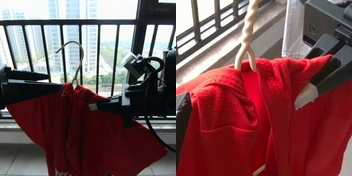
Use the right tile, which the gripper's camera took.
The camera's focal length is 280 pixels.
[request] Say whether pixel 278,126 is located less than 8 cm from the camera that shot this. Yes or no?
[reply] No.
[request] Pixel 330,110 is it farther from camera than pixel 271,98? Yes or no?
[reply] Yes.
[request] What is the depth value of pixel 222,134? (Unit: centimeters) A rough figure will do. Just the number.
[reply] 17
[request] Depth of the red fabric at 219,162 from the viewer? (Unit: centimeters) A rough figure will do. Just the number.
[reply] 18
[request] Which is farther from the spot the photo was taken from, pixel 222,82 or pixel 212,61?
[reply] pixel 212,61
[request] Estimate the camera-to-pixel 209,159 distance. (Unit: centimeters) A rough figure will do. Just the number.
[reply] 17
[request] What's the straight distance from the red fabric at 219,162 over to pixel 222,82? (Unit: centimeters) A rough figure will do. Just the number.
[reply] 5
